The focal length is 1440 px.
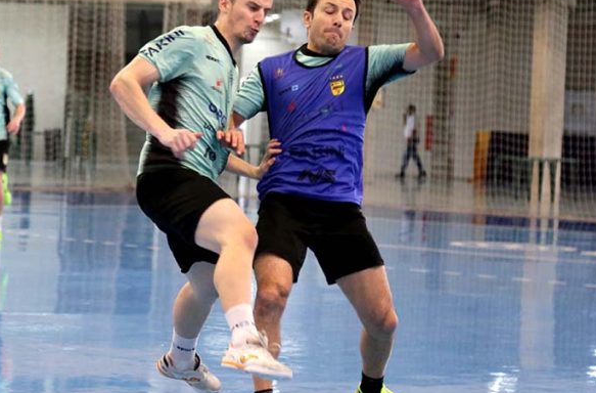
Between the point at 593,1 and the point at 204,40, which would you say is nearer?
the point at 204,40

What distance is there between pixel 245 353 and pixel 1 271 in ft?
25.7

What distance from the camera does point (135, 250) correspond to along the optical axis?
15860 mm

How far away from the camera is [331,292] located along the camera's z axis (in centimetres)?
1267

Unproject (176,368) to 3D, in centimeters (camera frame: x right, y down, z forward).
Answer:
(-58, 83, 688)

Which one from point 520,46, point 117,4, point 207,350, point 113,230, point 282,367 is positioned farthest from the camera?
point 520,46

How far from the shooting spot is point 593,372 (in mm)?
8773

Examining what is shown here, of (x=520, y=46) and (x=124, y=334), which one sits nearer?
(x=124, y=334)

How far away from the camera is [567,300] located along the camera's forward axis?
12.8m

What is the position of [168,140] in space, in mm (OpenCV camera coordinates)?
(-530, -227, 5852)

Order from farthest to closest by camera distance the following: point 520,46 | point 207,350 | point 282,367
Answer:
1. point 520,46
2. point 207,350
3. point 282,367

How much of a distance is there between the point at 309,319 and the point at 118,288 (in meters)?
2.24

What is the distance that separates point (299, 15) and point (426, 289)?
98.8 ft

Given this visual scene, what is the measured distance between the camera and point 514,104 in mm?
40943

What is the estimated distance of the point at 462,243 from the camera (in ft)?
61.9

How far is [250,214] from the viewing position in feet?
71.8

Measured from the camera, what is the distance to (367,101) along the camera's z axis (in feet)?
21.8

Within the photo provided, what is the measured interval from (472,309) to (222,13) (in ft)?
19.1

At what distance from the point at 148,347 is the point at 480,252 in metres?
9.18

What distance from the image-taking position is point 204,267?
6.41 metres

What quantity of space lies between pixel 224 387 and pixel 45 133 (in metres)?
35.4

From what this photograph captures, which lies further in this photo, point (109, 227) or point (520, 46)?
point (520, 46)

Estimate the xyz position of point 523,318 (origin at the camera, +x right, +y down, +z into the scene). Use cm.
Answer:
(177, 96, 1131)
